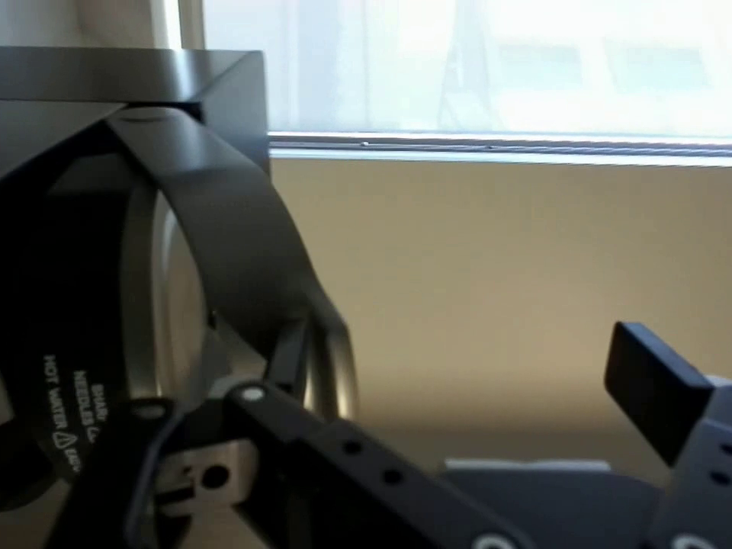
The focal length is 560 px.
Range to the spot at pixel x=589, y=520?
8.5 centimetres.
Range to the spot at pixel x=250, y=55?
38.9 centimetres.
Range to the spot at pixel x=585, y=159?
84.1 centimetres.
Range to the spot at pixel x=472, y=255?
88.6 centimetres.
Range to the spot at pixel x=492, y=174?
84.0 centimetres.
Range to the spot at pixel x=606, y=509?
8.7 centimetres.
